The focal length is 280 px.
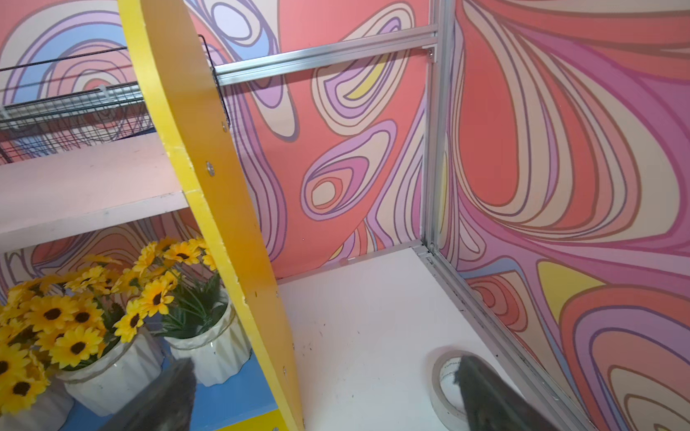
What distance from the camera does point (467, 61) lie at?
0.492 meters

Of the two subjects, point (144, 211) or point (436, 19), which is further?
point (436, 19)

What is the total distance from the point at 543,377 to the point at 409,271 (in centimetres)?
30.0

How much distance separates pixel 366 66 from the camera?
21.58 inches

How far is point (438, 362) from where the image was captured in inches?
17.64

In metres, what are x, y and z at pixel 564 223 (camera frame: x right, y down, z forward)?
(0.284, 0.010, 0.378)

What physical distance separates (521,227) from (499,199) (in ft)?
0.191

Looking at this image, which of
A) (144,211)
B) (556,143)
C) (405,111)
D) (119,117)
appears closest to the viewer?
(144,211)

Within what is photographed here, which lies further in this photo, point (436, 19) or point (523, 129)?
point (436, 19)

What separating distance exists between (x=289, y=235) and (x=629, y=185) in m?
0.572

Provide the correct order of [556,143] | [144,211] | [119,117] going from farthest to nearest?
[119,117], [556,143], [144,211]

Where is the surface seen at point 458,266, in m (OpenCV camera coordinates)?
(0.268, 0.114, 0.681)

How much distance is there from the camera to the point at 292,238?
0.681 m

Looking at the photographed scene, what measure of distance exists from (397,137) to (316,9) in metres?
0.282

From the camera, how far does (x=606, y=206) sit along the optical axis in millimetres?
326

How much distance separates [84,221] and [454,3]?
1.944 ft

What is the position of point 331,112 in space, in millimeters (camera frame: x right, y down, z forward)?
(-30, -198, 570)

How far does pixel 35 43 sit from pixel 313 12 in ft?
1.449

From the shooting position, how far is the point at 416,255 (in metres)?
0.732

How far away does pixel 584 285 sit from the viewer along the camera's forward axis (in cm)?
37.0

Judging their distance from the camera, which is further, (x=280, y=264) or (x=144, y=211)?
(x=280, y=264)

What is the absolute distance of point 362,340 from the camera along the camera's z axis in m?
0.543

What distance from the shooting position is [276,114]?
0.544 m
